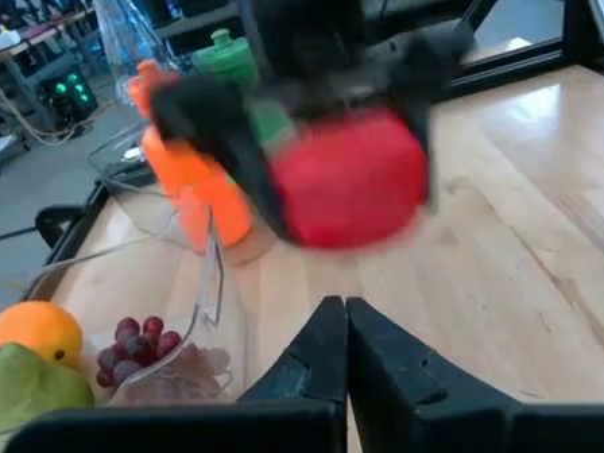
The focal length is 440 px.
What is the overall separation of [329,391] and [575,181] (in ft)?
1.433

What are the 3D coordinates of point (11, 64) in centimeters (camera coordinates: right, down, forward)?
(-251.9, -140.8, 379.2)

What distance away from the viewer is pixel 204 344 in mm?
264

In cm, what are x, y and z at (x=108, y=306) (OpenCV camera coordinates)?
(-20.1, 8.3, 45.0)

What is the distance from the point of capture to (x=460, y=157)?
1.632ft

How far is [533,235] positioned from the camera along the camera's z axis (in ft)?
1.208

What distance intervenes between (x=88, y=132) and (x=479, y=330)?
13.975ft

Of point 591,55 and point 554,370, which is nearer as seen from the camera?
point 554,370

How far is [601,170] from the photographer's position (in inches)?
16.22

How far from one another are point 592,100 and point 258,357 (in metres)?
0.493

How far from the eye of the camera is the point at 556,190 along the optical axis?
16.02 inches

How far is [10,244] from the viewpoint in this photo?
2.551 m

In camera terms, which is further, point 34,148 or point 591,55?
point 34,148

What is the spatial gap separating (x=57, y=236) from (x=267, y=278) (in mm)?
361

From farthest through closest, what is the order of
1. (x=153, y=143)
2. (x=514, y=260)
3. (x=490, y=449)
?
(x=153, y=143)
(x=514, y=260)
(x=490, y=449)

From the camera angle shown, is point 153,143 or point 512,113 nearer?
point 153,143

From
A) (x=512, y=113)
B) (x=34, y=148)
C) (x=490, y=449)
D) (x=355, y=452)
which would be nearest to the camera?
(x=490, y=449)

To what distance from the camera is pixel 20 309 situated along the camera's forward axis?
350 millimetres

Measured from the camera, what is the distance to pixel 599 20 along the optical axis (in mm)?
549

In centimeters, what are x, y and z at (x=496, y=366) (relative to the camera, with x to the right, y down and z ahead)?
(12.7, 9.1, 28.1)

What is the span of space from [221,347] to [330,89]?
17.7 centimetres

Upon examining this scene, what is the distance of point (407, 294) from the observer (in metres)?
0.353

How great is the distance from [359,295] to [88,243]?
1.264ft
